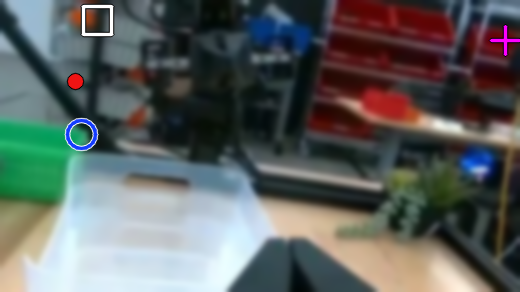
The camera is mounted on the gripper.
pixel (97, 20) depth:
8 ft
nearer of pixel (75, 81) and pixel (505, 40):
Pixel (75, 81)
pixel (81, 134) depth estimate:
2 ft
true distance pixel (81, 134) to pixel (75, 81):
7 ft
